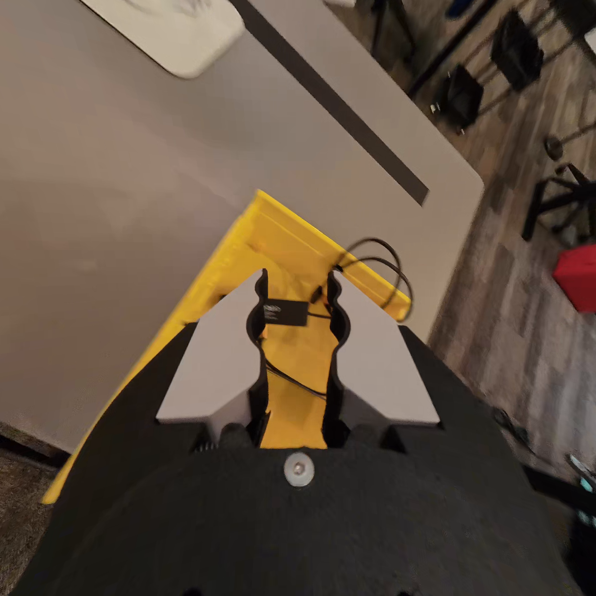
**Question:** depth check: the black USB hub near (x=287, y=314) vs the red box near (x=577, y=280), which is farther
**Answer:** The red box

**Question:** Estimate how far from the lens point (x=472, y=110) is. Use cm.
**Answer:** 164.7 cm

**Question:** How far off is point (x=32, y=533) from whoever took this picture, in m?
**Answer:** 0.703 m

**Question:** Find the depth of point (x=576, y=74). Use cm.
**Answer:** 265.0 cm

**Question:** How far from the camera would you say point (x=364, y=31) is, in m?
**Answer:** 1.506 m

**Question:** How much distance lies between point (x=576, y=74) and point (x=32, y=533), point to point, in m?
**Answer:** 5.161 m

